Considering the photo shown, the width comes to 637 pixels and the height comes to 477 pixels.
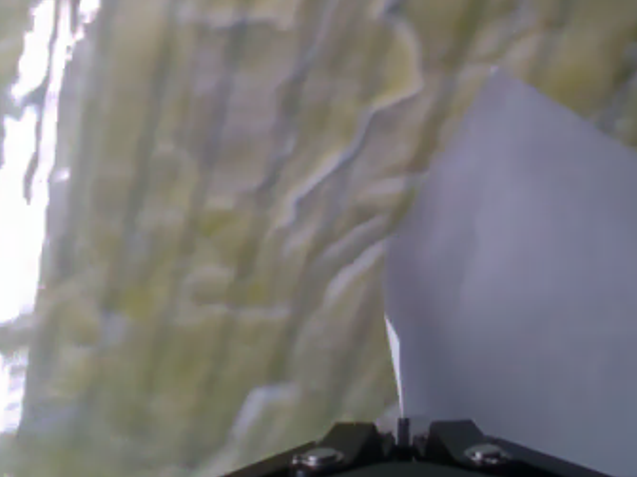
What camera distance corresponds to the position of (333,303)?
1.608 ft

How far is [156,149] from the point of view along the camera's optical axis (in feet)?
1.65

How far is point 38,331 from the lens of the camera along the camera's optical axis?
0.60 m

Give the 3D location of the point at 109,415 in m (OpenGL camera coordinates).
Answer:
(-0.136, -0.116, -0.597)

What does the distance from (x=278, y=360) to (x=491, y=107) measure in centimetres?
20.6

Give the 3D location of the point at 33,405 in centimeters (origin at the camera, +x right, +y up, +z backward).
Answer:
(-19.3, -11.4, -62.4)

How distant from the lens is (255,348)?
20.70 inches

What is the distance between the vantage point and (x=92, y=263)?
0.56 metres

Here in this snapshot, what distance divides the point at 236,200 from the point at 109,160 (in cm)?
8.4

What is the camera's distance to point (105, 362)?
0.58 meters

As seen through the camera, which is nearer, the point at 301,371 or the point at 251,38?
the point at 251,38

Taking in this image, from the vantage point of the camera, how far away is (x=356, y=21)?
42.3 cm

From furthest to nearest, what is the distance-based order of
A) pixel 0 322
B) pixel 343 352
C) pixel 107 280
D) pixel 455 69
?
pixel 0 322, pixel 107 280, pixel 343 352, pixel 455 69

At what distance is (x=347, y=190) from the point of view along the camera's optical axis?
46.1cm

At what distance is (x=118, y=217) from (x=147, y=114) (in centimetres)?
7.1

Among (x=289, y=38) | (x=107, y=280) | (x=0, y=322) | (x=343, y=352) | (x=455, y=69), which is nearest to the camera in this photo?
(x=455, y=69)

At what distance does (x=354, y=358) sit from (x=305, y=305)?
1.64 inches

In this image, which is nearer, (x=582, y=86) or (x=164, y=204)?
(x=582, y=86)

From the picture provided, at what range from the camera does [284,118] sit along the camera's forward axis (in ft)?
1.51

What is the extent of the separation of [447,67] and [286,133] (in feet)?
0.33

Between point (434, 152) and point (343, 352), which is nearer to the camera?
point (434, 152)

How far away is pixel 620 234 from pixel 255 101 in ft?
0.68

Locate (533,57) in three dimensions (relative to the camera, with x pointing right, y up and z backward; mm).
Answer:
(100, 85, -392)
